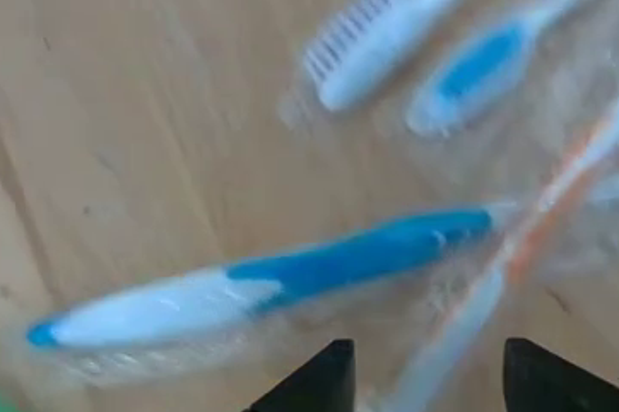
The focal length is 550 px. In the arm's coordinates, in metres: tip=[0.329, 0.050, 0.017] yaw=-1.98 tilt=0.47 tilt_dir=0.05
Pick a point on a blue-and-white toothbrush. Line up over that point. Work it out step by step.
Blue-and-white toothbrush: at (190, 305)
Where the gripper would land: (436, 351)
Gap right in the image ≈ -0.057 m
Gap up in the image ≈ 0.010 m
Image right, in the arm's axes = (cos(yaw), sin(yaw)) = (cos(-1.98), sin(-1.98)) = (-0.398, -0.917)
Image up, in the arm's axes = (-sin(yaw), cos(yaw)) = (0.917, -0.398)
Move = gap right × image right + gap up × image up = -0.057 × (-0.398, -0.917) + 0.010 × (0.917, -0.398) = (0.032, 0.048) m
Target = tip + move = (0.329, 0.050) + (0.032, 0.048) = (0.361, 0.098) m
Distance to move = √(0.032² + 0.048²) = 0.058 m
Already lined up (within 0.02 m)? 0.058 ≥ 0.02, so no
